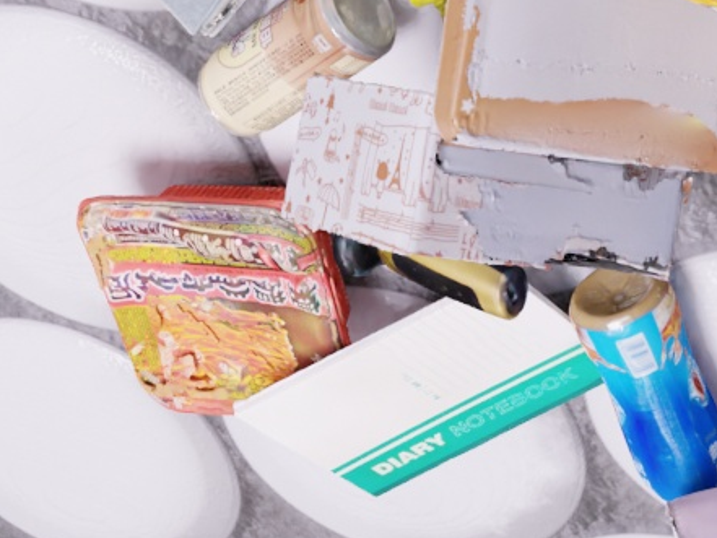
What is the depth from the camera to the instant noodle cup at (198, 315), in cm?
97.1
